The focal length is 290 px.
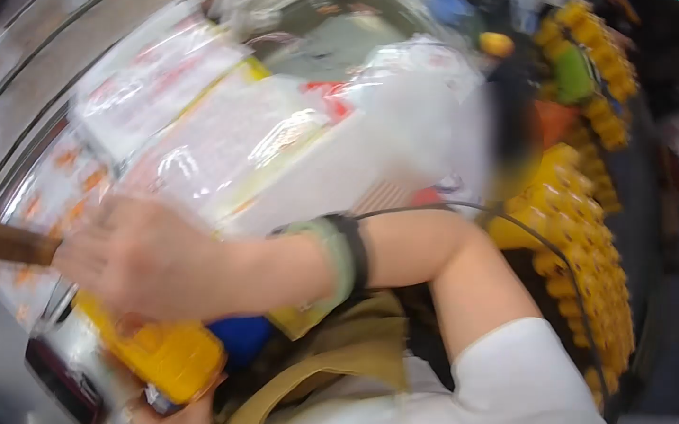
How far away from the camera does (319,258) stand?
0.683 ft

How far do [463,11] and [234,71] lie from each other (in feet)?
1.903

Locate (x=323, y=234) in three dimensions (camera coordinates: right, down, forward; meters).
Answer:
(-0.012, 0.016, 0.215)

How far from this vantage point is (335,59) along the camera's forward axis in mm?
558

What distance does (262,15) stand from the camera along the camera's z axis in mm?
388

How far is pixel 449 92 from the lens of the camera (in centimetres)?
48.7

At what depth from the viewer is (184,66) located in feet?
1.218

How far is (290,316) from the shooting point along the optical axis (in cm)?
35.3

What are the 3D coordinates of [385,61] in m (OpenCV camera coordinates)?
(0.089, -0.283, 0.495)

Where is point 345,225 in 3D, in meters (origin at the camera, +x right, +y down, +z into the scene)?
(0.005, 0.011, 0.229)

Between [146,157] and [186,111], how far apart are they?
0.288 feet

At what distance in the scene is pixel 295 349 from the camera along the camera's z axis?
385 mm

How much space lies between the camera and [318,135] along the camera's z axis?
405 mm

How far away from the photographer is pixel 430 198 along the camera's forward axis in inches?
17.49
